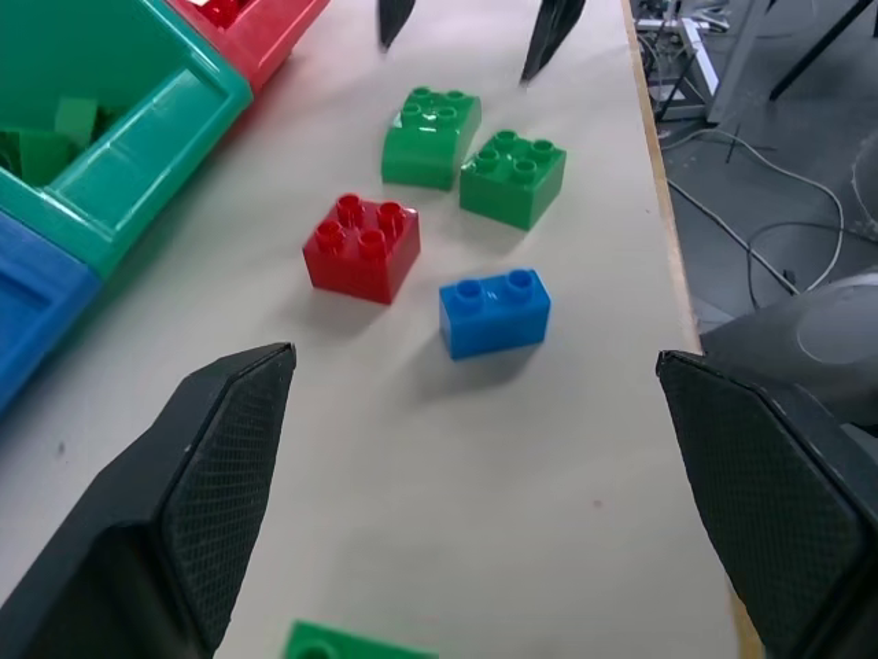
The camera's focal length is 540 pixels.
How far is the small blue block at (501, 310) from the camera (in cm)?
16.7
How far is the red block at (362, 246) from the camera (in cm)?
19.9
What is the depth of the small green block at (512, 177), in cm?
22.4
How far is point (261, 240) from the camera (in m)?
0.221
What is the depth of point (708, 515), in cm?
8.4
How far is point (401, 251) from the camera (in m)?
0.193
